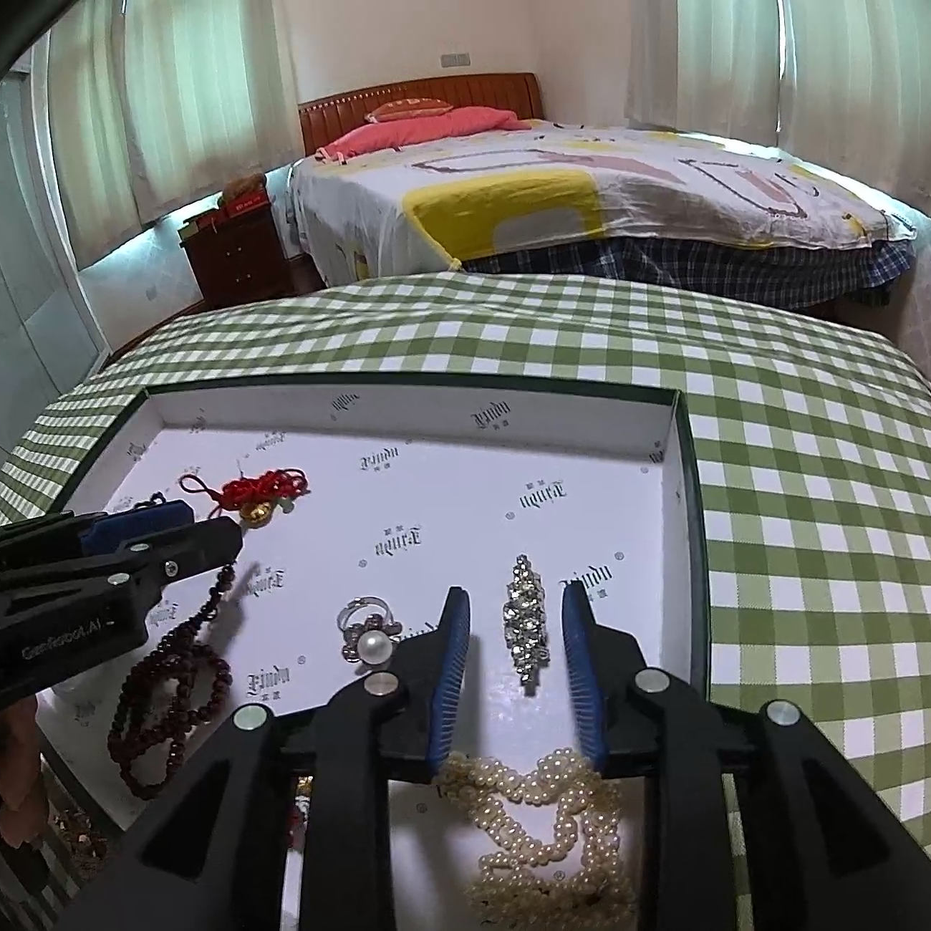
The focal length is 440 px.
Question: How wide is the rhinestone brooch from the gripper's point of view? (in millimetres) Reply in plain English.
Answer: Around 14mm, I'd say.

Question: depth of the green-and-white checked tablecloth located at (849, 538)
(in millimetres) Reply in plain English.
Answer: It's 149mm away.

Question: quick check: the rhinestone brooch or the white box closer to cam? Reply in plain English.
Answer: It looks like the rhinestone brooch is nearer.

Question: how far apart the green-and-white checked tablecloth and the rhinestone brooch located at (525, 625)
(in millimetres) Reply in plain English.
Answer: That's roughly 146mm.

